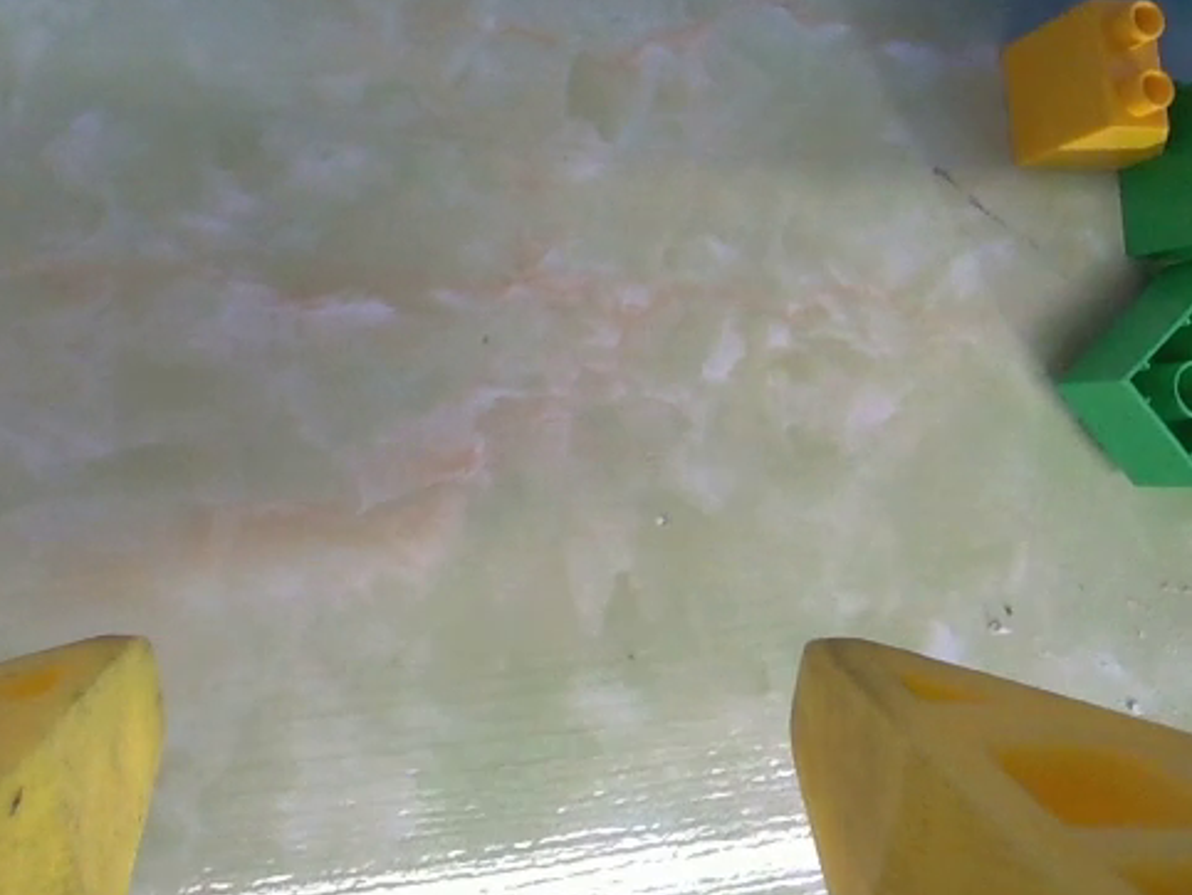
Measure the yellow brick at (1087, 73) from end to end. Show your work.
Actual size ~ 4.0 cm
Opposite edges: (1079, 5), (1098, 167)
Size in the image = sqrt((1098 - 1079)**2 + (167 - 5)**2) = 163 px
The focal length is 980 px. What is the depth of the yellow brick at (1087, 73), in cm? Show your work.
Distance = focal length * actual size / size in the image = 980 * 4.0 / 163 = 24.0 cm
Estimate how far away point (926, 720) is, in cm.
7.3
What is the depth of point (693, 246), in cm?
22.0
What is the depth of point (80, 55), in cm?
19.6
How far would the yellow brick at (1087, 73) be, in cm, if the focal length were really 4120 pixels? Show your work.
Distance = focal length * actual size / size in the image = 4120 * 4.0 / 163 = 101.1 cm
